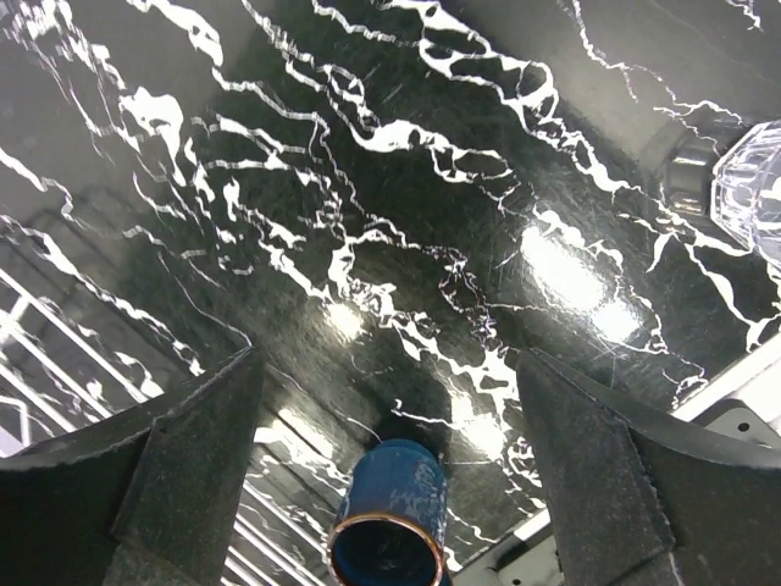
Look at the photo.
**What is the separation between the fingertips and the dark blue cup? Report lengths in millimeters. Number only.**
196

